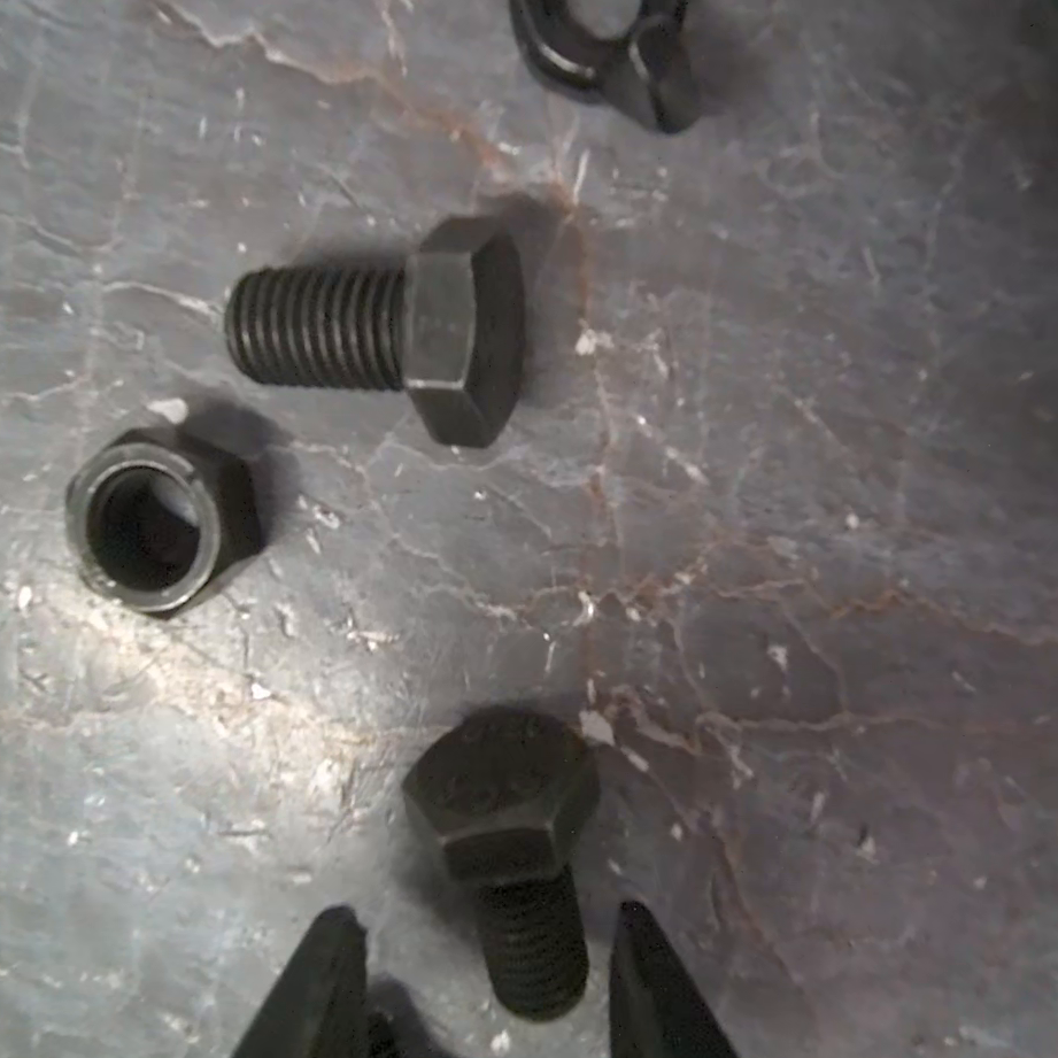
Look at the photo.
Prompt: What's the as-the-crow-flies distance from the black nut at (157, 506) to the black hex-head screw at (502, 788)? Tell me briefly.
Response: Somewhere around 5.8 cm.

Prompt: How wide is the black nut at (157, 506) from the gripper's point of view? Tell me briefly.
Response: Somewhere near 2.4 cm.

